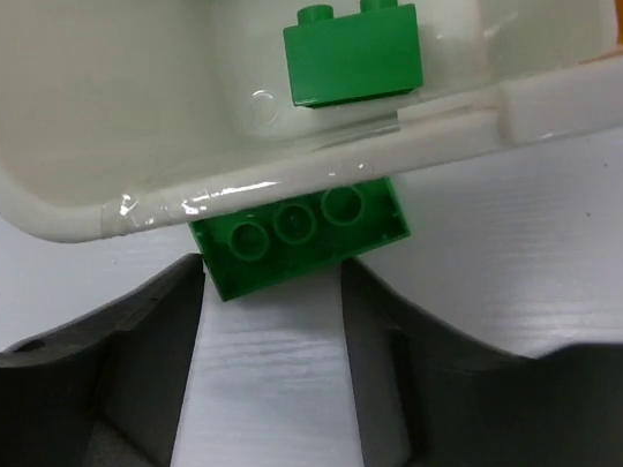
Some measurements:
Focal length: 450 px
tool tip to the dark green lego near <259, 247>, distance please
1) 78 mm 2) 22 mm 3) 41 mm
2)
